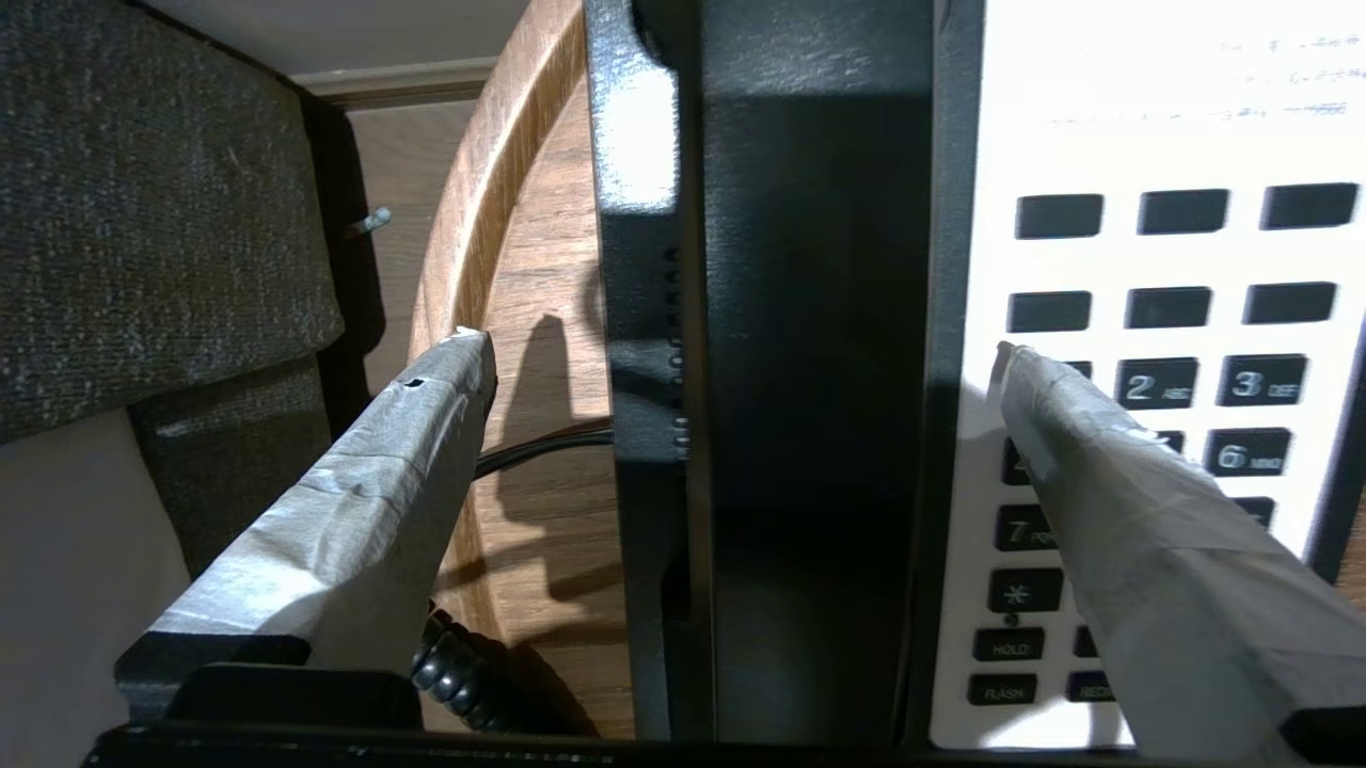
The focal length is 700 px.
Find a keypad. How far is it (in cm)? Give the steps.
Position in the image: (1185, 309)
Endpoints: (1127, 309), (1209, 306)
Apparent size = √((1209 - 1127)² + (309 - 306)²) = 82 px
Real size ≈ 1.5 cm
Depth = focal length × real size / apparent size = 700 × 1.5 / 82 = 12.8 cm
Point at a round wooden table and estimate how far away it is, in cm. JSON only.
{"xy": [534, 320], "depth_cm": 18.0}
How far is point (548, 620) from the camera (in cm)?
19.2
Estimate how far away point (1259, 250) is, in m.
0.13
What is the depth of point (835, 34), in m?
0.11
